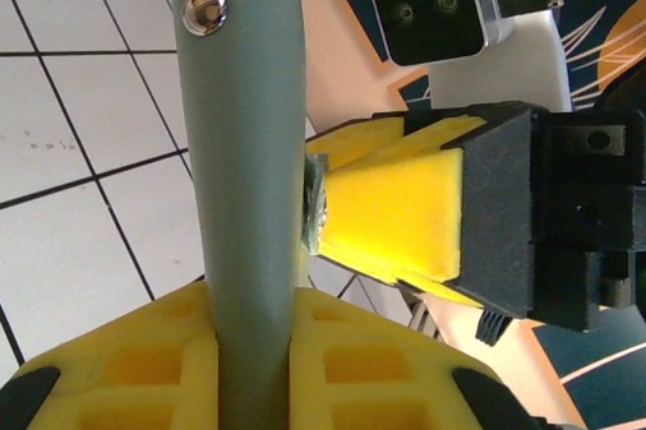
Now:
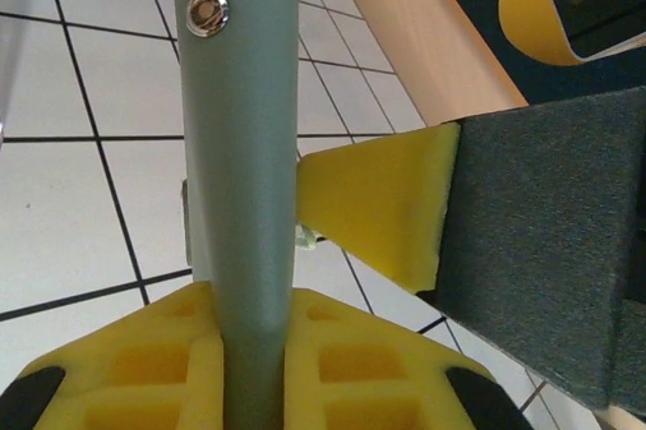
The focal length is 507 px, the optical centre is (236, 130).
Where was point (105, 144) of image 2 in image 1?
out of view
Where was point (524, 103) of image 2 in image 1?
[355, 21]
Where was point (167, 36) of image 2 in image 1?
out of view
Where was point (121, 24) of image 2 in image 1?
out of view
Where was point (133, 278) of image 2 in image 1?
out of view
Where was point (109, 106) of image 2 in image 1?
out of view
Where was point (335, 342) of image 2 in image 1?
on the gripper
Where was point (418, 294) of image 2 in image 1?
moved
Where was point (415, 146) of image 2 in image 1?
moved
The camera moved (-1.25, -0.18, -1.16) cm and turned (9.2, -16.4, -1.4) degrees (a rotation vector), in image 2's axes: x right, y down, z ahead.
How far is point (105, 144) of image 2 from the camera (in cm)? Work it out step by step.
Same point in image 1: out of view, so can't triangulate
Estimated depth ≈ 34.0 cm
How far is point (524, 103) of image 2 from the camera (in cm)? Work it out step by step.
Same point in image 1: (355, 21)
Lens distortion: small
Corrected for the turn = (355, 21) rotated by (-9.2, 16.4, 1.4) degrees = (521, 102)
Shift in x = 521 - 524 = -3 px, too small to triangulate
Estimated depth ≈ 65.6 cm
